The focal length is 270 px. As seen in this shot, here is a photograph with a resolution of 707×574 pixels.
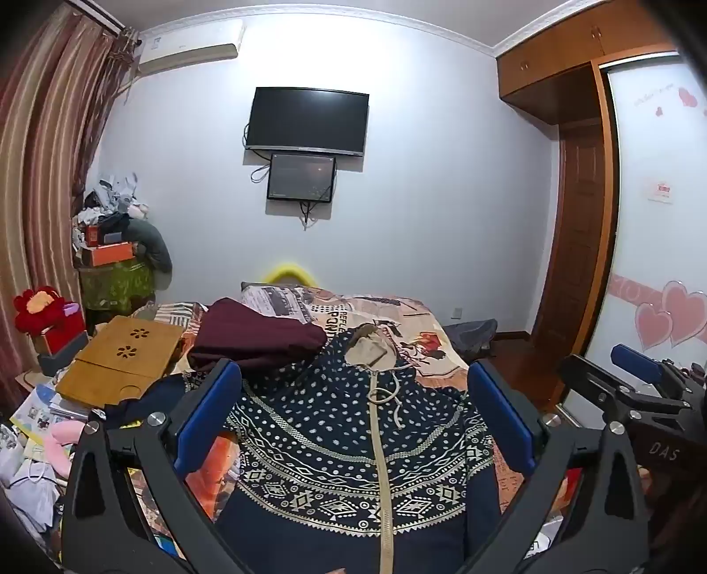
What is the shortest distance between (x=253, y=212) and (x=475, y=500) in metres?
1.693

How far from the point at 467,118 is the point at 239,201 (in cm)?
166.6

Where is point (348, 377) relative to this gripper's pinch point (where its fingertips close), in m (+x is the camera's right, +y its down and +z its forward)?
(-0.012, 0.167, 0.446)

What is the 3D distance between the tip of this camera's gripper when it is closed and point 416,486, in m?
0.294

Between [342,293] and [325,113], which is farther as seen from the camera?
[342,293]

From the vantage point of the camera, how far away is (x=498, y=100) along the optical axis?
153.3 cm

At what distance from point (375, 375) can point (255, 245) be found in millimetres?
1309

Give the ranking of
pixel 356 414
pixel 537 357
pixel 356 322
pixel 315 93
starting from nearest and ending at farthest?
1. pixel 356 414
2. pixel 356 322
3. pixel 315 93
4. pixel 537 357

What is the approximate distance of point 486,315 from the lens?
2032 mm

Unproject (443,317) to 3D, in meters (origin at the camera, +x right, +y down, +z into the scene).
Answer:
(0.672, 0.239, 1.972)

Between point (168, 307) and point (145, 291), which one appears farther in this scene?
point (145, 291)

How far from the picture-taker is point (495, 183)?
172.4cm

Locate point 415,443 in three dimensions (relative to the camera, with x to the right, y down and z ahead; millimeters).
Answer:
(105, 270, 401)

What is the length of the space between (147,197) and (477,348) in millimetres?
2465

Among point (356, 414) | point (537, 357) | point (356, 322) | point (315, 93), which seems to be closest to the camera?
point (356, 414)

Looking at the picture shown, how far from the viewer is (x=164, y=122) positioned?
1.262 metres

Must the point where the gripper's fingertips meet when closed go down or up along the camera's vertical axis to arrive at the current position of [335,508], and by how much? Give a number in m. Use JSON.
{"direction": "down", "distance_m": 0.240}

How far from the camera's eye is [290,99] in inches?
51.83

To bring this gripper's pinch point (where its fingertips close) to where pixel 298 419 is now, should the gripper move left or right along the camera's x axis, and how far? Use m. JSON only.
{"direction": "left", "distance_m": 0.103}

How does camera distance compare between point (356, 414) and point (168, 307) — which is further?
point (168, 307)

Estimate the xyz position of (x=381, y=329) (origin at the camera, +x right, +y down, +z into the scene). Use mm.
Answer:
(93, 149, 919)

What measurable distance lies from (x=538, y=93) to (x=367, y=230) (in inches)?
64.79

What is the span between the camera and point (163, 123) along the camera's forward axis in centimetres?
126.2

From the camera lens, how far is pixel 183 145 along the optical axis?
134.6 cm

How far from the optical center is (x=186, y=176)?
4.632ft

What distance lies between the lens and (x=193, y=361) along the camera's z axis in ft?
1.418

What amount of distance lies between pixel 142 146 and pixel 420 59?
6.709ft
